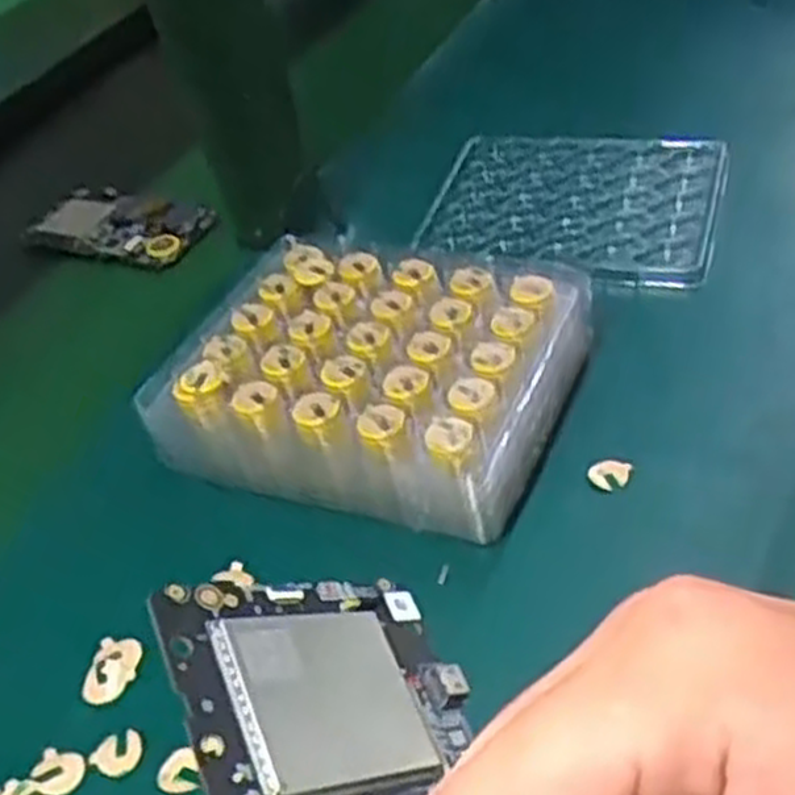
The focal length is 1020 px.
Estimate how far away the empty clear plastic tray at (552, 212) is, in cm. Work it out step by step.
Opposite edges: (433, 200), (717, 220)
True size ≈ 16.8 cm
Size in the image = √((717 − 433)² + (220 − 200)²) = 285 px
Depth = focal length × true size / size in the image = 1020 × 16.8 / 285 = 60.1 cm
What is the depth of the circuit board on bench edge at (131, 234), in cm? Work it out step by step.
Opposite edges: (25, 239), (215, 213)
True size ≈ 12.0 cm
Size in the image = √((215 − 25)² + (239 − 213)²) = 192 px
Depth = focal length × true size / size in the image = 1020 × 12.0 / 192 = 63.8 cm
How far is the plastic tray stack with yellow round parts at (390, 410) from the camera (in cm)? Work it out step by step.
Opposite edges: (163, 362), (545, 452)
True size ≈ 18.5 cm
Size in the image = √((545 − 163)² + (452 − 362)²) = 392 px
Depth = focal length × true size / size in the image = 1020 × 18.5 / 392 = 48.1 cm
